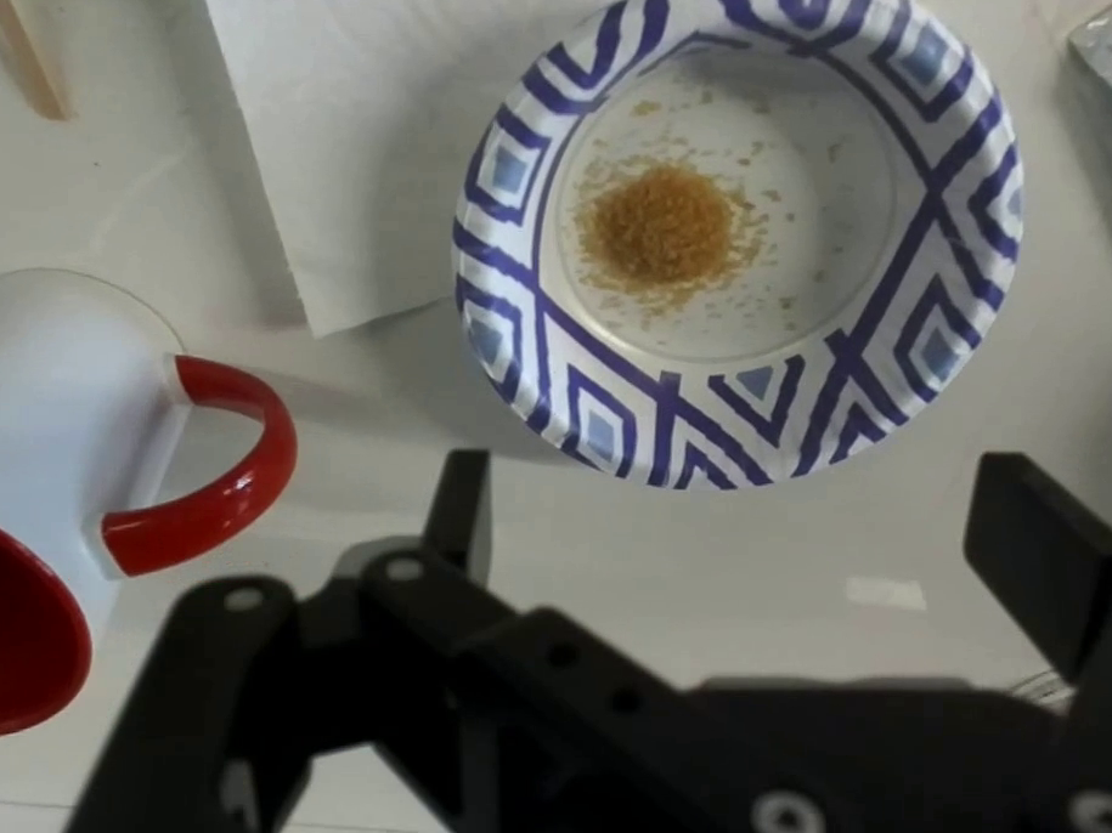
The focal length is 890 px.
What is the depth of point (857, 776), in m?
0.084
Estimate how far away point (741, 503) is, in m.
0.338
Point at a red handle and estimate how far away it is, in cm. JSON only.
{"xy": [157, 537], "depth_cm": 21.3}
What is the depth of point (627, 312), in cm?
28.3
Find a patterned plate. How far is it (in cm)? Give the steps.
Location: (773, 75)
Edges: (455, 227), (1022, 227)
Size in the image = 1022 − 455 = 567 px
True size ≈ 14.7 cm
Depth = focal length × true size ÷ size in the image = 890 × 14.7 ÷ 567 = 23.1 cm
